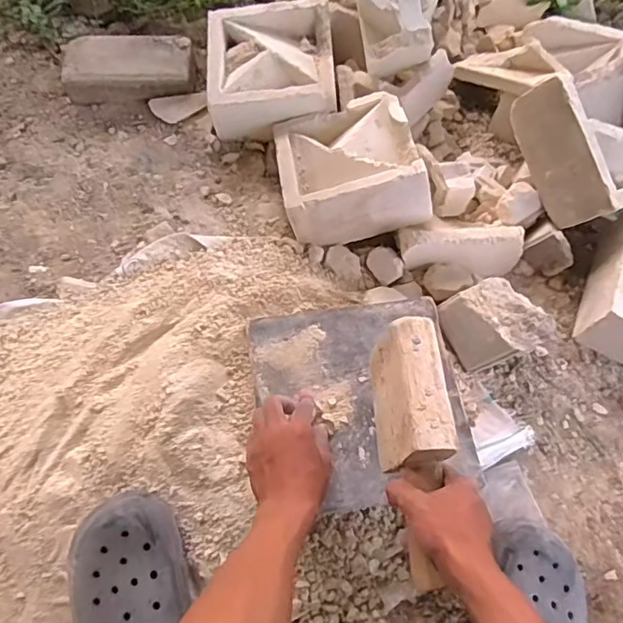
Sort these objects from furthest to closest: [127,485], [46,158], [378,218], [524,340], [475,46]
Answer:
[475,46]
[46,158]
[378,218]
[524,340]
[127,485]

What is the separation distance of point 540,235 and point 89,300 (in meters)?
0.648

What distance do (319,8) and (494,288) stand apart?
529 millimetres

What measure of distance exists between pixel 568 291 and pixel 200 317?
0.548 m

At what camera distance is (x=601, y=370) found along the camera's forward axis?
2.503 ft

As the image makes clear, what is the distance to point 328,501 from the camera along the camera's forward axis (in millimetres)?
591

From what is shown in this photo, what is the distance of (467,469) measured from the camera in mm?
612

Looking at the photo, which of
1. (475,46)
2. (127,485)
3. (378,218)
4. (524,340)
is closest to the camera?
(127,485)

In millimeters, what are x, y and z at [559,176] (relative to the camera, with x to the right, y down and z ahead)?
(351, -191, 765)

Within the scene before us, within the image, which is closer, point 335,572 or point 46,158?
point 335,572

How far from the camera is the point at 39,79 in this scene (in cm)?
93.7

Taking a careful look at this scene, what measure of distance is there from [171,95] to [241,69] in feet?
0.467

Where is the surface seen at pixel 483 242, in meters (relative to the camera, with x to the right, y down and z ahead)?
(0.239, -0.096, 0.748)

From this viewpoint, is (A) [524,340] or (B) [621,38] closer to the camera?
(A) [524,340]

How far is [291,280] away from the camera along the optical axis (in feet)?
2.404

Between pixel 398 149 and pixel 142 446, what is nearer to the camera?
pixel 142 446

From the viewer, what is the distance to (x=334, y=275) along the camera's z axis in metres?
0.773

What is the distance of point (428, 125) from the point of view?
928 millimetres

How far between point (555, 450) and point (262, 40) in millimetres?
746

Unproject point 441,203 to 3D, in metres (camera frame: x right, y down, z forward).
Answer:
(0.196, -0.163, 0.814)

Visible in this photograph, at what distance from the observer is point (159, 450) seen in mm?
610

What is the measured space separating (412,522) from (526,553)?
182 mm

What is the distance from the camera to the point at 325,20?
86.7cm
